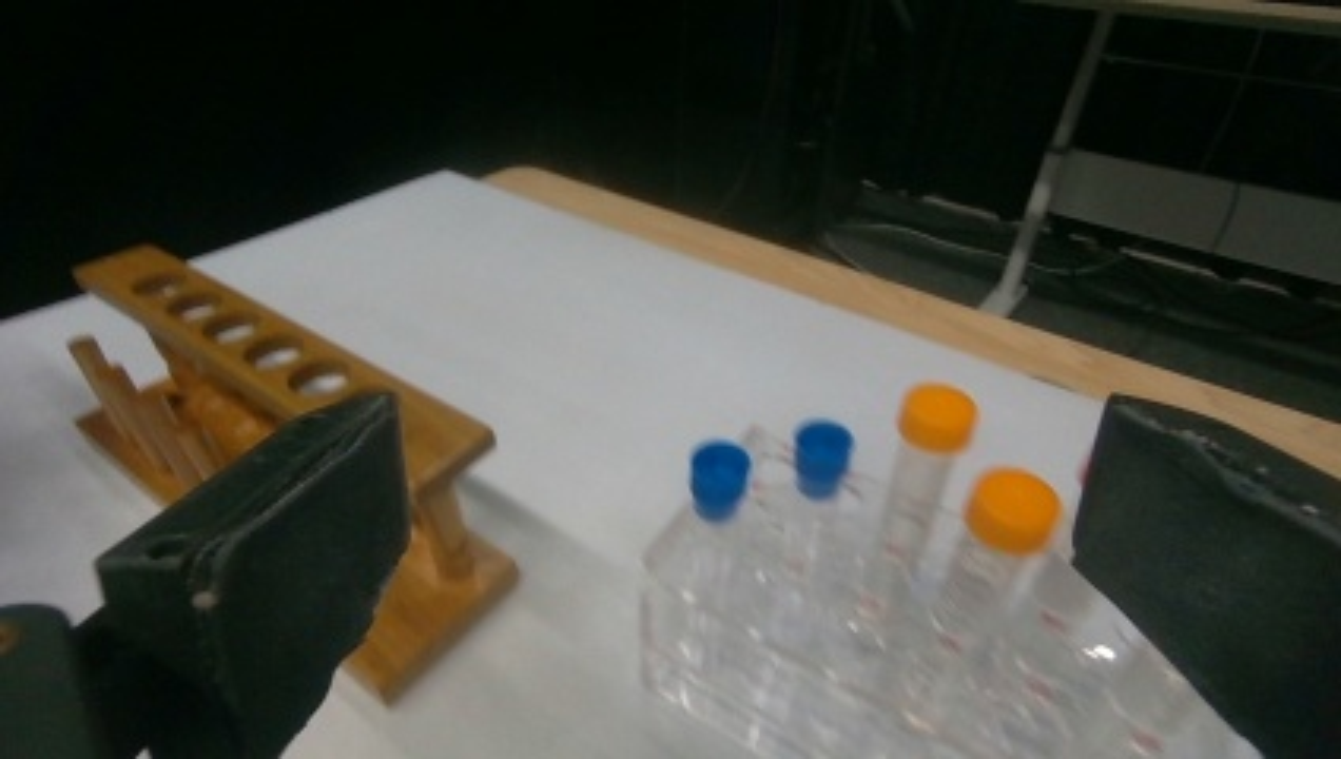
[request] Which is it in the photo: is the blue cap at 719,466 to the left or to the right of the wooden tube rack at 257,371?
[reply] right
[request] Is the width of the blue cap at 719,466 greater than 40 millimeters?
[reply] nope
